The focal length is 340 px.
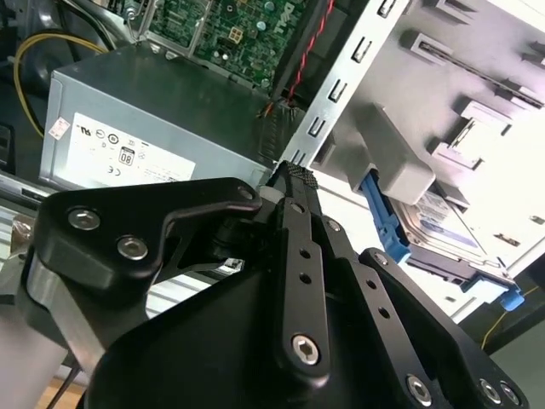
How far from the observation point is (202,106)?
24.4 cm

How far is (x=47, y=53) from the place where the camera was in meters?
0.324

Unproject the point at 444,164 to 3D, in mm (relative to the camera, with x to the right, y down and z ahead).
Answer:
(191, -43, 370)

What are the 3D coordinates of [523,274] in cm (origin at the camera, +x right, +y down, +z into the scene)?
(115.5, 32.8, 152.7)

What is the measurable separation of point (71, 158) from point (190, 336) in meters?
0.200

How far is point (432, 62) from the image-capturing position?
318mm

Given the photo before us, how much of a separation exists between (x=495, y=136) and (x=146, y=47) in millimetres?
347

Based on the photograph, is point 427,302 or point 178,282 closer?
point 427,302

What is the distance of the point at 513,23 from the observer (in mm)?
298

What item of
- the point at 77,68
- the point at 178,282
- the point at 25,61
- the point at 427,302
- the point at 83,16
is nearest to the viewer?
the point at 427,302

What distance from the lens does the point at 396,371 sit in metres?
0.066

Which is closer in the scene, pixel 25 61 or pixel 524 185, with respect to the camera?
pixel 25 61

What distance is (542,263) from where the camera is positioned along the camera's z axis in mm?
1440

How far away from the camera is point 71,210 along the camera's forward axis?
0.073 metres

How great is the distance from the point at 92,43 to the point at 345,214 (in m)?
0.328

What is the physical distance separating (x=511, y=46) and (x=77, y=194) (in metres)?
0.378

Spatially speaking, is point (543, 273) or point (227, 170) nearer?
point (227, 170)

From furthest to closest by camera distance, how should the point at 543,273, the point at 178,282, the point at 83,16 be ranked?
the point at 543,273
the point at 178,282
the point at 83,16

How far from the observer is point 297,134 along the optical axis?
0.191m

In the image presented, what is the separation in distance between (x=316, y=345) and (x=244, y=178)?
0.164 m

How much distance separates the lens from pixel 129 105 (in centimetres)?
19.9

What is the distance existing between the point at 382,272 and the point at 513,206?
39.6cm

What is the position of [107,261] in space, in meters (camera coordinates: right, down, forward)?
(-0.032, 0.011, 0.066)
